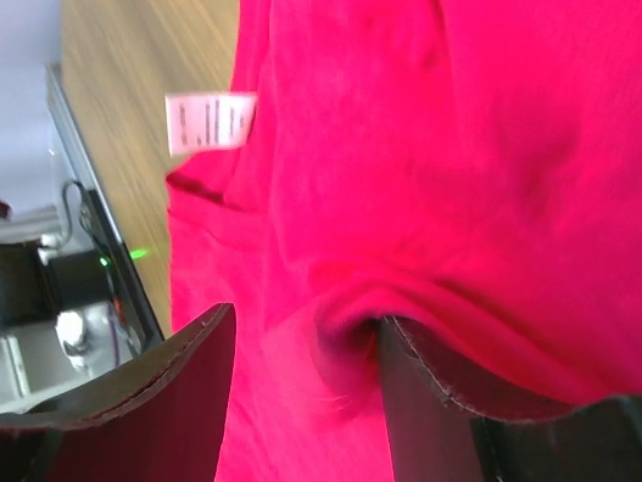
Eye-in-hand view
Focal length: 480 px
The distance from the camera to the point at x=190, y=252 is 297mm.
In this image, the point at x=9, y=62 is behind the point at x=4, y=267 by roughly 148mm.
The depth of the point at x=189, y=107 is 197mm.
